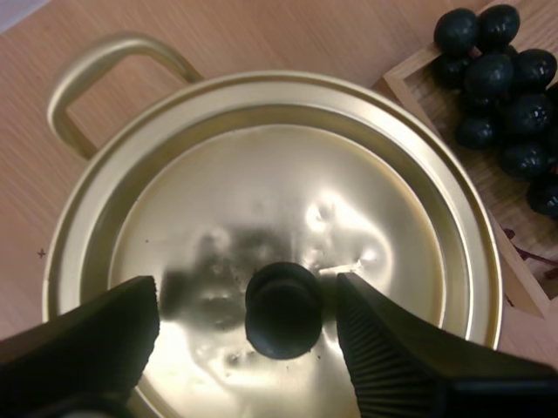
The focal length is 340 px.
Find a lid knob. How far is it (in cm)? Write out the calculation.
Pixel: (281, 310)
Edge pixels: (284, 262), (284, 359)
Apparent span = 359 - 262 = 97 px
Physical span ≈ 3.2 cm
Distance = focal length · physical span / apparent span = 340 · 3.2 / 97 = 11.2 cm
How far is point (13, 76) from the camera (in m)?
0.193
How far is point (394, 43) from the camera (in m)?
0.204
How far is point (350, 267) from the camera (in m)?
0.128
